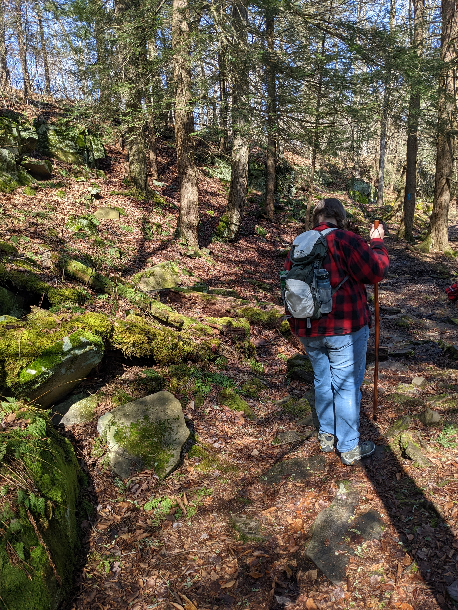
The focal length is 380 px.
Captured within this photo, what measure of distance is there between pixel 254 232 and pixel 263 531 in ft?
46.6

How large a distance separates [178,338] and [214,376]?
2.28 ft

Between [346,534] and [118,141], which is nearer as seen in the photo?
[346,534]

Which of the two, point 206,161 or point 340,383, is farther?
point 206,161

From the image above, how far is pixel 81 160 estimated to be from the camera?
45.2 ft

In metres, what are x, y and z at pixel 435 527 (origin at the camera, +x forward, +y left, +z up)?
(2.60, -1.40, -1.51)

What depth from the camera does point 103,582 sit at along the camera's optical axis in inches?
101

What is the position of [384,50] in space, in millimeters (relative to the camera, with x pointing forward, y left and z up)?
(8148, -3312, 5435)

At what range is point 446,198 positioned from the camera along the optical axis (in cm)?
1486

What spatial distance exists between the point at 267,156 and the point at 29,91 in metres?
12.1

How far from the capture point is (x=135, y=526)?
3027mm

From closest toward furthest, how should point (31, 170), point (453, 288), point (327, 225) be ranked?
point (327, 225) → point (453, 288) → point (31, 170)

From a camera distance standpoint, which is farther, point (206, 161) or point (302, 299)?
point (206, 161)

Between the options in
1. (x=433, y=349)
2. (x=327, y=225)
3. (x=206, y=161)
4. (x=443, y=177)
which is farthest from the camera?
(x=206, y=161)

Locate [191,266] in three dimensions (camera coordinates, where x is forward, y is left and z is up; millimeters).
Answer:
(10945, 1064, 1103)

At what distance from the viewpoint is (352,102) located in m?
8.50

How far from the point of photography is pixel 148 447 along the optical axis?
3635mm

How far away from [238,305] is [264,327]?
72 cm

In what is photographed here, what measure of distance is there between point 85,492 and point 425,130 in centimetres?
1575

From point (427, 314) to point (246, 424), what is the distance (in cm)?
665

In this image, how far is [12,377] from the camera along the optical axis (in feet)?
10.7

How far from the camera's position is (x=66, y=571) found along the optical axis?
248 cm

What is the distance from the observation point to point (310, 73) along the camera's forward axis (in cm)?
791
